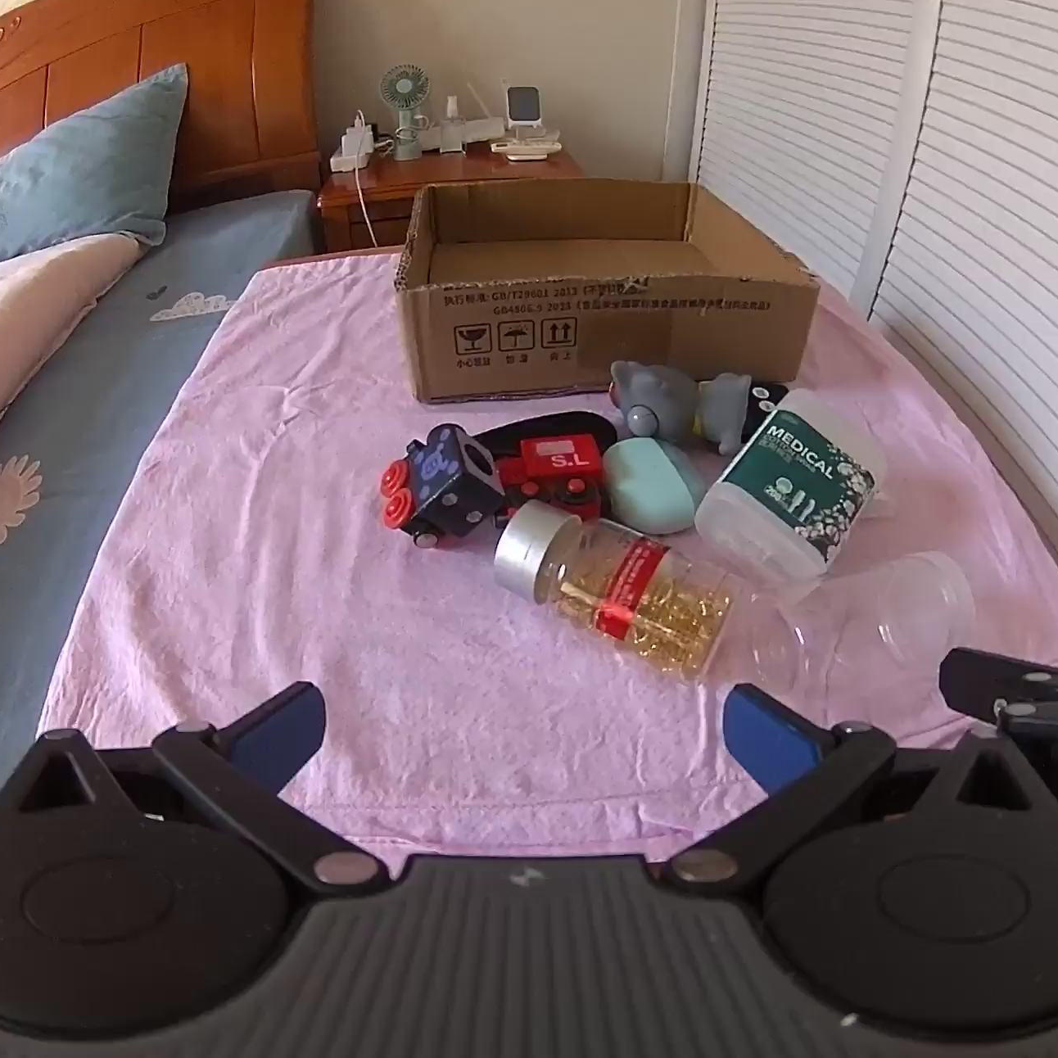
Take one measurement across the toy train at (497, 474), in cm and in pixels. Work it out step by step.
Real span ≈ 10.3 cm
Edges: (381, 495), (601, 456)
Span in the image = √((601 - 381)² + (495 - 456)²) = 223 px
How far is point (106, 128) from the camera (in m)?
0.705
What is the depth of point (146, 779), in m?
0.077
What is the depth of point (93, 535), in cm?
39.7
